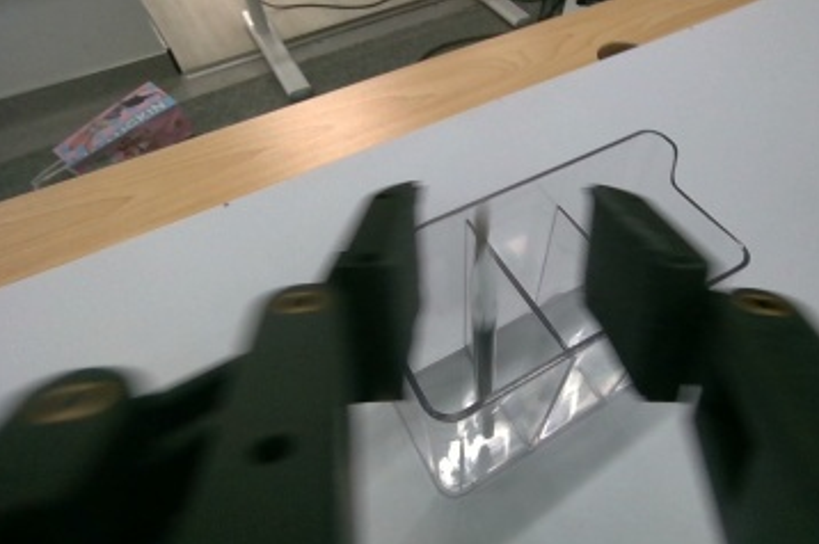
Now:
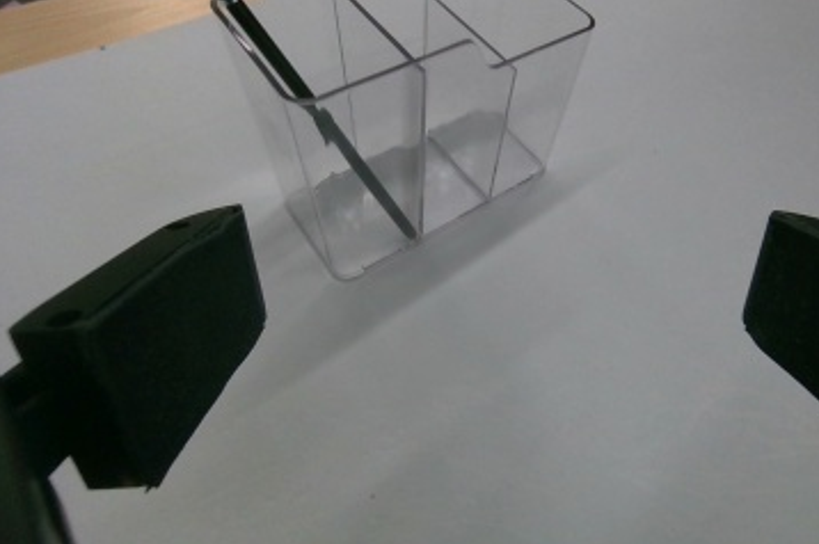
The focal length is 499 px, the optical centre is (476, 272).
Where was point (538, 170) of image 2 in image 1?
hidden
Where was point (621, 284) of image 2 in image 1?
hidden
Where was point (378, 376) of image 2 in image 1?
out of view
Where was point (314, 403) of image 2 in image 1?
out of view
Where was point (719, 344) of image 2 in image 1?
out of view
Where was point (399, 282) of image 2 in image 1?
[509, 501]
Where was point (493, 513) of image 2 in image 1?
out of view
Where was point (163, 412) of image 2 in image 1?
on the gripper
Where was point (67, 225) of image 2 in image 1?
hidden
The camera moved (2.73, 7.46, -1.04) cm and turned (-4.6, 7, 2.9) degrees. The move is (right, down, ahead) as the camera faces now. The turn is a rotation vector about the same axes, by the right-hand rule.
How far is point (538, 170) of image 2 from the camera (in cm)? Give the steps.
In image 1: hidden, so can't triangulate
Depth by eye ≈ 26.5 cm
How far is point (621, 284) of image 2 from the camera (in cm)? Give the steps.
In image 1: hidden, so can't triangulate
Depth by eye ≈ 23.7 cm
